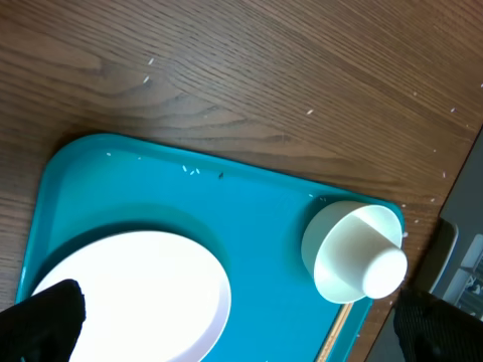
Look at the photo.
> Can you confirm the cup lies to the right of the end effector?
Yes.
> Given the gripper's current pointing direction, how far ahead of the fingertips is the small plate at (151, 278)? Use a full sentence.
Along the tool axis, the small plate at (151, 278) sits beyond the tool tip by 16.5cm.
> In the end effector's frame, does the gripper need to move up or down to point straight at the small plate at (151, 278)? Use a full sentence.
For pointing at the small plate at (151, 278), the required vertical shift in the end effector's frame is down.
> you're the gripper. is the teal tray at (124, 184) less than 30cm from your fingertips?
Yes.
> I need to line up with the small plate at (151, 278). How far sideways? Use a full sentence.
The horizontal offset in the image from the tool tip to the small plate at (151, 278) is 8.4cm left.
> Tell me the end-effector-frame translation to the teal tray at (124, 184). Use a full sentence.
The hand-frame displacement from the fingertips to the teal tray at (124, 184) is 9.9cm left, 5.2cm down and 17.8cm forward.
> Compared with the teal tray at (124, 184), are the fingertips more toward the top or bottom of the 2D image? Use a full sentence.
The fingertips are closer to the bottom edge than the teal tray at (124, 184).
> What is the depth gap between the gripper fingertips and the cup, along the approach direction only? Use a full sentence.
Along the tool axis, the cup sits beyond the tool tip by 18.1cm.
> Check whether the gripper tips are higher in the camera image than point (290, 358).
Yes.
